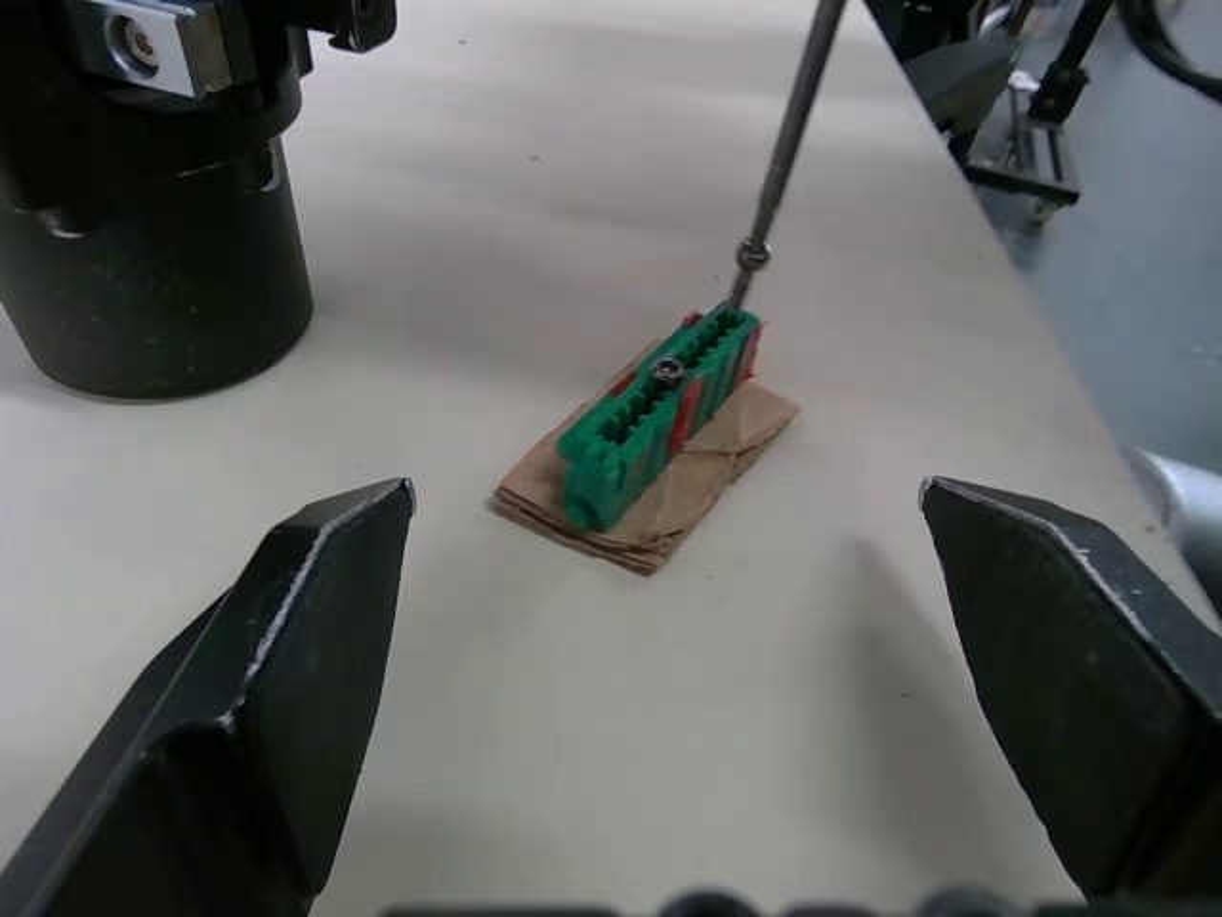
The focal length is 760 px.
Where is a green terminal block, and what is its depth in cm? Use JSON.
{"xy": [621, 444], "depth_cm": 10.7}
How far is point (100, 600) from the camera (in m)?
0.089
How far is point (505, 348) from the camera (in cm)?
13.4
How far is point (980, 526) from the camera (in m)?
0.086
